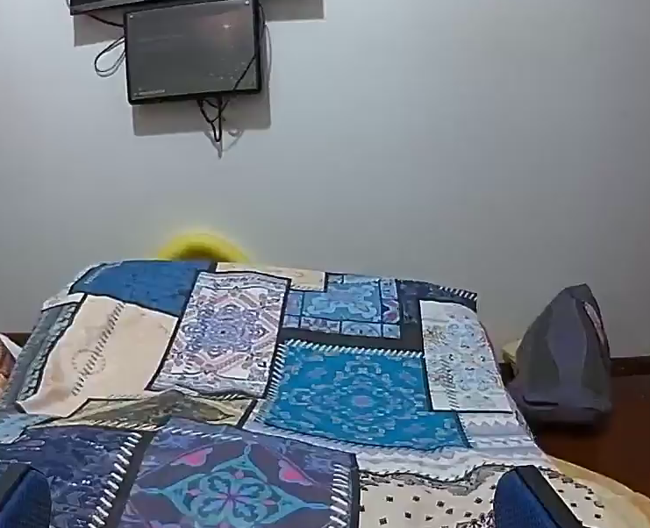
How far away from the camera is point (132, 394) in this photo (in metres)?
0.709

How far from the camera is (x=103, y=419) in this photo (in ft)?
1.758

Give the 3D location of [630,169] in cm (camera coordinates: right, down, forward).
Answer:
(103.4, -33.9, 160.8)

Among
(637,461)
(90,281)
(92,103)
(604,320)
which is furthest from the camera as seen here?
(604,320)

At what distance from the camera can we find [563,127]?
1.573 metres

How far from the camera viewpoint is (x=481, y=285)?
5.630 ft

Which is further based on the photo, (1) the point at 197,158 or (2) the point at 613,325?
(2) the point at 613,325

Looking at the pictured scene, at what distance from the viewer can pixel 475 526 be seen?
1.242 ft

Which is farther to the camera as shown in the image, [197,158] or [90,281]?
[197,158]

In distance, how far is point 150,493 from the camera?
0.422 m

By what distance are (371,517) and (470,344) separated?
0.500 m

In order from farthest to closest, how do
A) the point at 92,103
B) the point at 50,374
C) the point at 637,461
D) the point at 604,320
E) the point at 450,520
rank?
the point at 604,320, the point at 92,103, the point at 637,461, the point at 50,374, the point at 450,520

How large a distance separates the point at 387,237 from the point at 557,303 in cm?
59.3

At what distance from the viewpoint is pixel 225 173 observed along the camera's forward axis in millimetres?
1606

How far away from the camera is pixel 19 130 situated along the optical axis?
1.538 metres

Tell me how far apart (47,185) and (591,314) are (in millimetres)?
1783

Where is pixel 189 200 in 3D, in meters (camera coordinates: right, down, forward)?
(-0.411, -0.200, 1.628)

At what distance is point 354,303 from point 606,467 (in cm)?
99.6

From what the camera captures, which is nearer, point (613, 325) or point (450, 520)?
point (450, 520)

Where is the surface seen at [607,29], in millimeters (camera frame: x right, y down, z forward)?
(933, -781, 1483)

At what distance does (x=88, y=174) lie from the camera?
5.219 feet

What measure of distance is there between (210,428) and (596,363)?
1.343 meters

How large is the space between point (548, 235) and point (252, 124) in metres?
0.997
